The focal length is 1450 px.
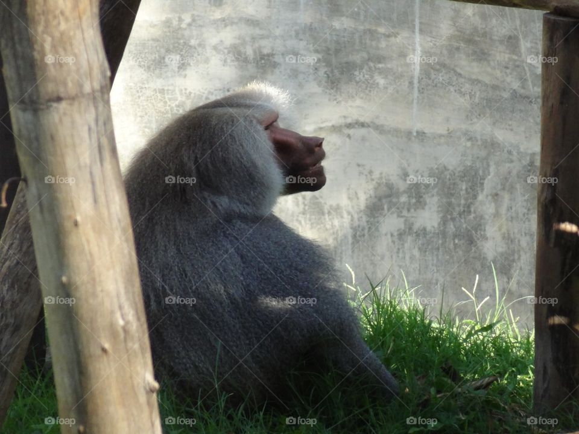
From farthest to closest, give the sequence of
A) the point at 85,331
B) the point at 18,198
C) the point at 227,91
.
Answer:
the point at 227,91
the point at 18,198
the point at 85,331

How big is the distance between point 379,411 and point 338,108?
21.7 feet

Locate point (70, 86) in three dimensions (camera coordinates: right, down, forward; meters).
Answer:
(-0.53, -0.32, 3.51)

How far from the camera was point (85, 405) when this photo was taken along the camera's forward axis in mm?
3525

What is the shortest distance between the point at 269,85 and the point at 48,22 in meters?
4.01

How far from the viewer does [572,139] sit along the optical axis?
18.7ft

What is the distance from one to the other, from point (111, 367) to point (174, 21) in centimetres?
880

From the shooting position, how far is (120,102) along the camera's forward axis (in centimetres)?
1204

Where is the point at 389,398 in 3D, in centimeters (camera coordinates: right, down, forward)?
(44, 79, 632)

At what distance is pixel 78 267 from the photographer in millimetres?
3510

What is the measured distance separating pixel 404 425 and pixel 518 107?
7435 millimetres

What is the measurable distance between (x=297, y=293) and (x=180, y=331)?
1.67ft

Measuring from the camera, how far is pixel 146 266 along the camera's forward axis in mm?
6043

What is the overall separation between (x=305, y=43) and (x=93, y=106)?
8.81 metres

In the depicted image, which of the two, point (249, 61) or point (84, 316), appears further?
point (249, 61)

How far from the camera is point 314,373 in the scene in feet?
20.5

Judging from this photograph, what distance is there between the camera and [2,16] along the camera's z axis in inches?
143

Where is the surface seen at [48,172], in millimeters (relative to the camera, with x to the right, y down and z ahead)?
(-590, -108, 3541)

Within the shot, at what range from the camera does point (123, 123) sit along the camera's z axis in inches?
473

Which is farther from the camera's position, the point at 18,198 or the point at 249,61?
the point at 249,61

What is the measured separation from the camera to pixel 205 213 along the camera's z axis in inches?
240

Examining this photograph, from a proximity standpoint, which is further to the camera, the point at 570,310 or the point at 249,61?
the point at 249,61

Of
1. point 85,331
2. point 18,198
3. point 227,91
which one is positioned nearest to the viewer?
point 85,331
